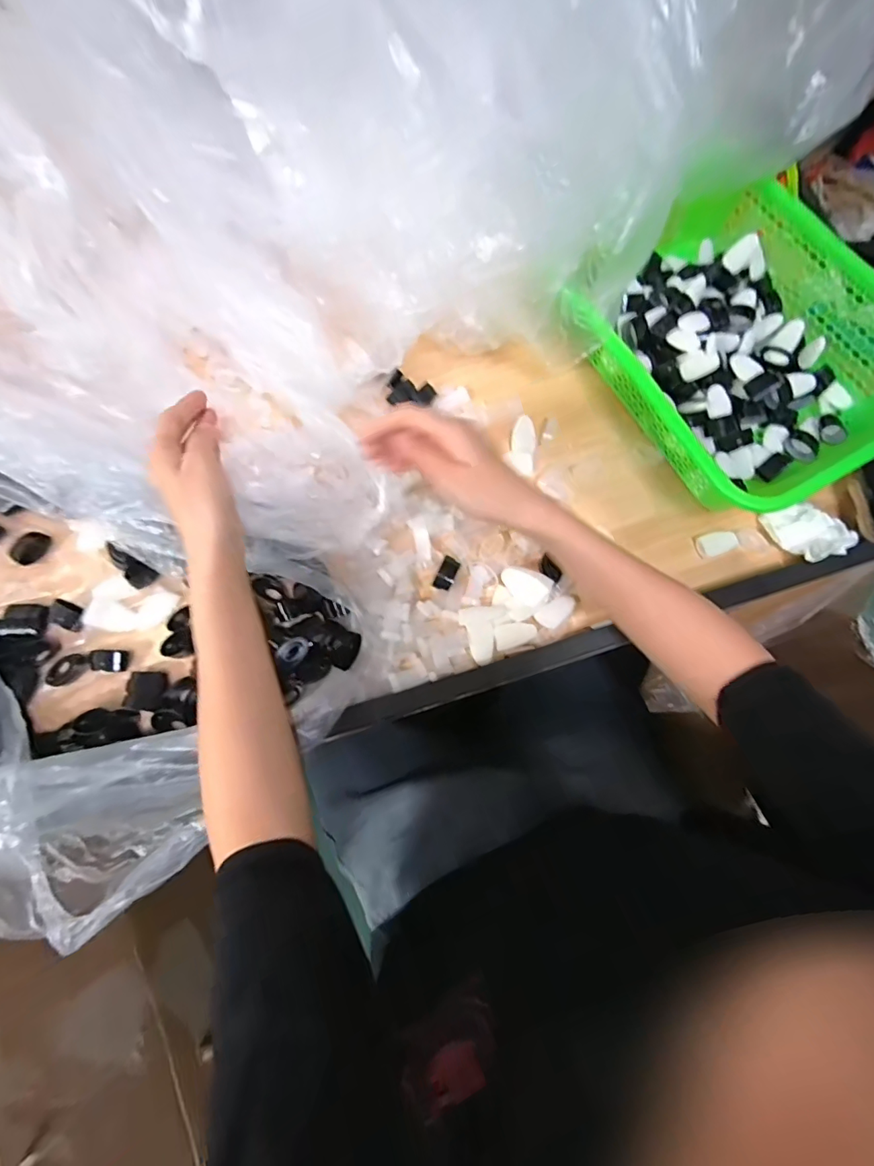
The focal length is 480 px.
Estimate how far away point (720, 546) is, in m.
0.473
